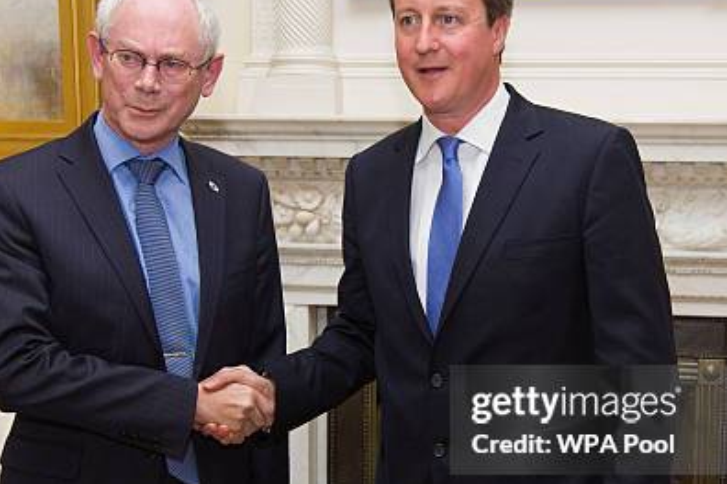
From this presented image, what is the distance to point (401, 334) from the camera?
206 cm

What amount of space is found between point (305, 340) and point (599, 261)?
187 centimetres

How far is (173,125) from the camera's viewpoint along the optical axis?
2065 millimetres

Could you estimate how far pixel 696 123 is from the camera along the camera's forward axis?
10.7 feet

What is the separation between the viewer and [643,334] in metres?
1.93

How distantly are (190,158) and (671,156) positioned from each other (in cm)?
161

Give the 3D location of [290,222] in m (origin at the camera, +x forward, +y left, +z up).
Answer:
(3.63, 0.21, 0.06)

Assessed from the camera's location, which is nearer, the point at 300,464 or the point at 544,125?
the point at 544,125

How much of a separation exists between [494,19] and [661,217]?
1.57 meters

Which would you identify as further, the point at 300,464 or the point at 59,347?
the point at 300,464

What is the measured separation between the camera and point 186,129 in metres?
3.52

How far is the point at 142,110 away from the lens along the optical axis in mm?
2025

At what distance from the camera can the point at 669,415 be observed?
214 centimetres

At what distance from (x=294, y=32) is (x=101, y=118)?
1.59 m

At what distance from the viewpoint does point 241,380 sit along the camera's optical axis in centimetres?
203

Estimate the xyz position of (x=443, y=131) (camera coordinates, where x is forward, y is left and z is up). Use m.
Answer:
(2.09, -0.13, 0.19)

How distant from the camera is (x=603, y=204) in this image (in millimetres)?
1946

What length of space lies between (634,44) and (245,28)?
1.14 metres

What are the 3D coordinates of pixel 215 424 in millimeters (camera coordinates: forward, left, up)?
(1968, 237, -293)

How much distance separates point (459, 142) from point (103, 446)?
777 mm
